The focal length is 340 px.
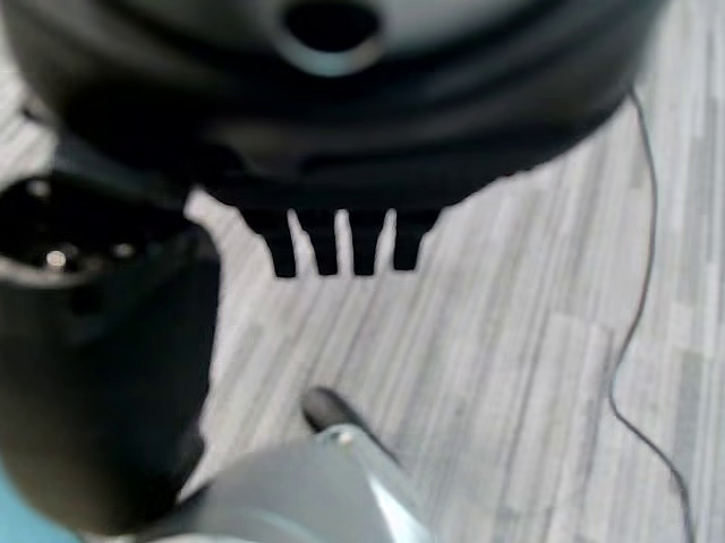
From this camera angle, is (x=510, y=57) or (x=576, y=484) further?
(x=576, y=484)

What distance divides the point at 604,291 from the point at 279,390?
60.2 centimetres

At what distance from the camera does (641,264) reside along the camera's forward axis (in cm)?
62.4

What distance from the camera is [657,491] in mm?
502

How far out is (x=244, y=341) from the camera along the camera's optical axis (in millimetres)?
598

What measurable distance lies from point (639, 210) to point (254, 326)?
0.770 m

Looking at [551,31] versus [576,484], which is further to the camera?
[576,484]

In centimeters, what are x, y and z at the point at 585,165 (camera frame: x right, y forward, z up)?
(46.1, 69.3, 24.3)

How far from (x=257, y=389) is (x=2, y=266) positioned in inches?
21.82

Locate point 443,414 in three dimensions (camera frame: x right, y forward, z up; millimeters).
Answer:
(136, 557, -216)

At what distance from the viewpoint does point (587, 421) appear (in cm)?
54.0

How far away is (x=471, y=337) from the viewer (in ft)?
1.944

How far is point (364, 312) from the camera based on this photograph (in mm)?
612

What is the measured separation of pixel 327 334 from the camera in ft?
1.969

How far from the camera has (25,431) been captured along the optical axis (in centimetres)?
7.5

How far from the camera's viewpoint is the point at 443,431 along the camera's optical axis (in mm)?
549

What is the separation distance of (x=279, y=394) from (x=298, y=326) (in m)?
0.118

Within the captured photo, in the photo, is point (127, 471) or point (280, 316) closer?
point (127, 471)

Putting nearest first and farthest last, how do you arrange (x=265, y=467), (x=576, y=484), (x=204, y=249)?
(x=204, y=249), (x=265, y=467), (x=576, y=484)

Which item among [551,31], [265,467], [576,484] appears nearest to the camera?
[551,31]

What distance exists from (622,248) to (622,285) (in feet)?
0.250

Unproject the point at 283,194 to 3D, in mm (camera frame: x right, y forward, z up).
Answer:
(-15, 67, 18)

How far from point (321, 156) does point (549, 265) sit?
676mm
